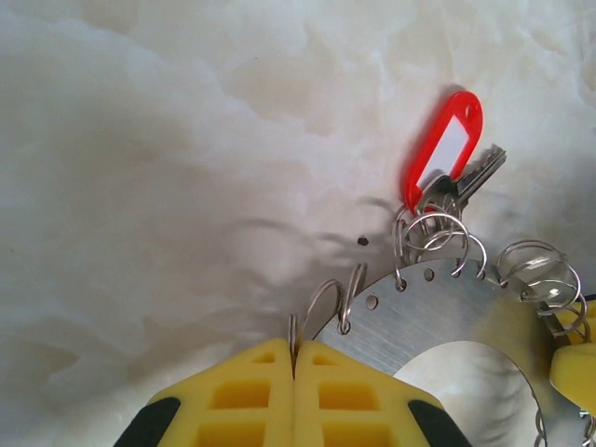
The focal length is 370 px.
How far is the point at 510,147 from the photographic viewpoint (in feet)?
0.48

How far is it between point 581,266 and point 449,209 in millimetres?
103

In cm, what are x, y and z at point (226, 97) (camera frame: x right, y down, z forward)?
(-1.7, -3.4, 9.5)

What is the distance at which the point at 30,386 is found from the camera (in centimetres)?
8.3

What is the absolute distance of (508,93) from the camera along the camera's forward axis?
142 millimetres

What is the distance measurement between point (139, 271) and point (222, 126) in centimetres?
4.3

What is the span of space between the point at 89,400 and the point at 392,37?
0.439ft

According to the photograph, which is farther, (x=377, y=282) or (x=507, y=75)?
(x=507, y=75)

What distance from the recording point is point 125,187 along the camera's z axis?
3.44 inches

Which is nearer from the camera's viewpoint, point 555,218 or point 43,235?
point 43,235

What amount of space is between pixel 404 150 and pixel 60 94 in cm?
9.9

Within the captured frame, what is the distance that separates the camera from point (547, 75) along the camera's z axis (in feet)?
0.49

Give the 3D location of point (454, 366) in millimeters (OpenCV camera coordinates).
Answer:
(65, 56, 146)

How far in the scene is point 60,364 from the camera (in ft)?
0.28

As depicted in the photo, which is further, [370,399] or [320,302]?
[320,302]

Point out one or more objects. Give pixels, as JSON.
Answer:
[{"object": "keyring", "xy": [439, 303]}]

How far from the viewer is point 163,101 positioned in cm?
8.9

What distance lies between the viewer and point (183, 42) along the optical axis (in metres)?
0.09
